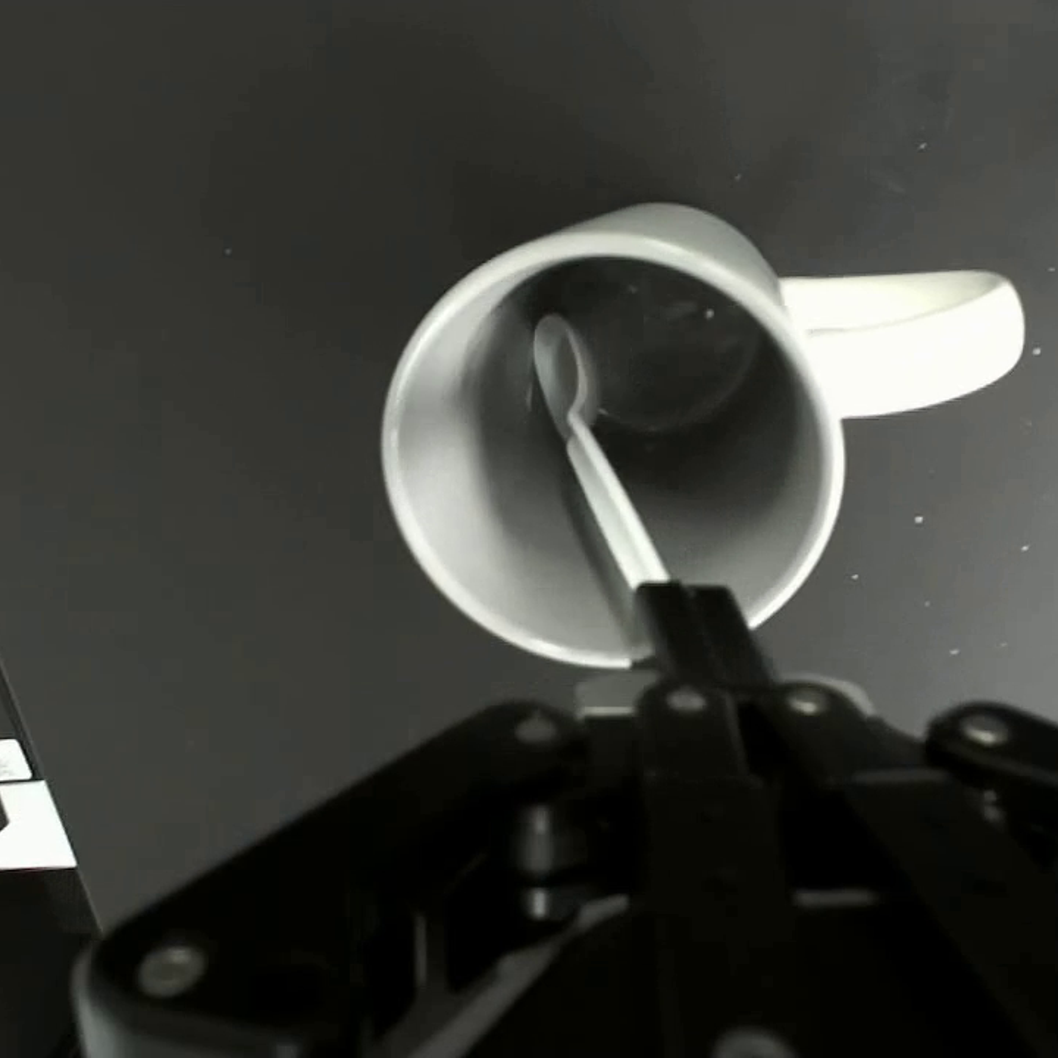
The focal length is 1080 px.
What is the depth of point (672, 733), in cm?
12.0
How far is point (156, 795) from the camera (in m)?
0.430
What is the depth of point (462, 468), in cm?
23.3
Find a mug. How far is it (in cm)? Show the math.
Location: (847, 347)
Opposite edges: (524, 244), (828, 536)
Apparent size = sqrt((828 - 524)**2 + (536 - 244)**2) = 422 px
Real size ~ 7.4 cm
Depth = focal length * real size / apparent size = 1080 * 7.4 / 422 = 18.9 cm
